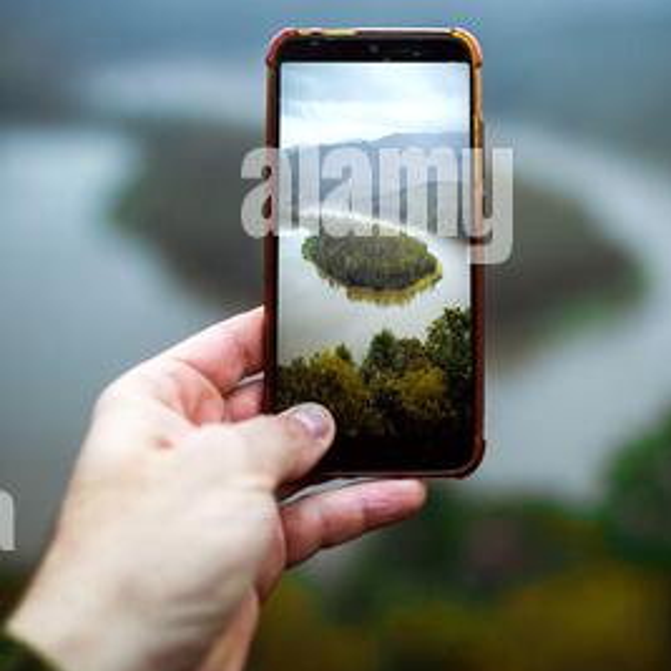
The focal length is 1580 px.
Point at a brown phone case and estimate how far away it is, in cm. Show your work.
Location: (476, 270)
Edges: (370, 28), (390, 476)
Size in the image = √((390 - 370)² + (476 - 28)²) = 448 px
Physical size ≈ 15.9 cm
Depth = focal length × physical size / size in the image = 1580 × 15.9 / 448 = 56.1 cm
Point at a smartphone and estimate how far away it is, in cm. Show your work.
Location: (378, 245)
Edges: (363, 28), (388, 471)
Size in the image = √((388 - 363)² + (471 - 28)²) = 444 px
Physical size ≈ 15.8 cm
Depth = focal length × physical size / size in the image = 1580 × 15.8 / 444 = 56.2 cm
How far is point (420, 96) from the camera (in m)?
0.565
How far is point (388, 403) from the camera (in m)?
0.562
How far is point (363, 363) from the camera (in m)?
0.562
